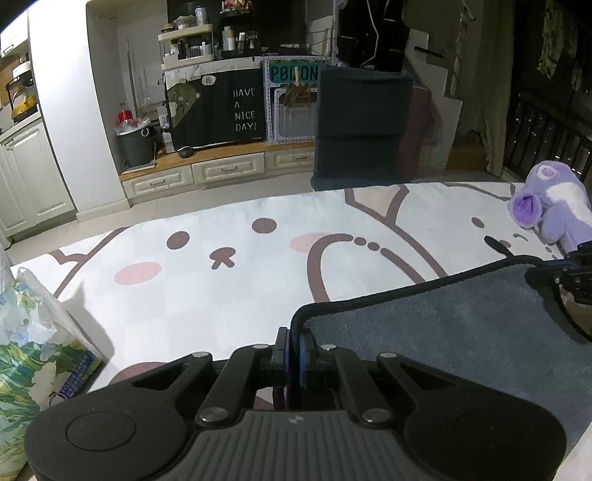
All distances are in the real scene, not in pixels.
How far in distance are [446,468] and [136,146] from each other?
6.435ft

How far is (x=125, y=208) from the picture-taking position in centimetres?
165.4

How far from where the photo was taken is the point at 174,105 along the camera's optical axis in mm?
1380

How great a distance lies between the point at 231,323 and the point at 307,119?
1751 millimetres

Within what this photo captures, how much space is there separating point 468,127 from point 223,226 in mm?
3129

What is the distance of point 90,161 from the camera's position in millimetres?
1333

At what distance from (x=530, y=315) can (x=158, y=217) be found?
5.929 ft

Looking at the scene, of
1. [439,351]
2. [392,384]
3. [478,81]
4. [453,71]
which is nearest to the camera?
[392,384]

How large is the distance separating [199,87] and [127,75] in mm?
677

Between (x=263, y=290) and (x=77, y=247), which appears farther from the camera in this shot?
(x=77, y=247)

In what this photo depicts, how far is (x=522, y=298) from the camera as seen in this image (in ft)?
0.643

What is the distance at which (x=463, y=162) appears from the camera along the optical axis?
213.1 cm

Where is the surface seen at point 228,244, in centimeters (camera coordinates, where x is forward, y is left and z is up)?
(25.5, 6.3, 2.5)

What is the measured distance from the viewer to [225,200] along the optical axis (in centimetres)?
168.3

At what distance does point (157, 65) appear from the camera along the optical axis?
140.0cm

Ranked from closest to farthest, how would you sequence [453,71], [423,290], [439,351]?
[439,351], [423,290], [453,71]

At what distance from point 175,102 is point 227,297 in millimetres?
1718

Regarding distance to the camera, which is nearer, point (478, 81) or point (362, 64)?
point (362, 64)

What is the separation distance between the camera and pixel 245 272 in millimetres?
232

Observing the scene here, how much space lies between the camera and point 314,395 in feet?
0.321

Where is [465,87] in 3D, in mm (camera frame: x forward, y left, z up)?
(1899, -1685, 1809)

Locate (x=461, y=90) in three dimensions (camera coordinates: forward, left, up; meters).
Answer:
(1.892, -1.613, 1.741)

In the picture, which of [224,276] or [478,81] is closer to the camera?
[224,276]
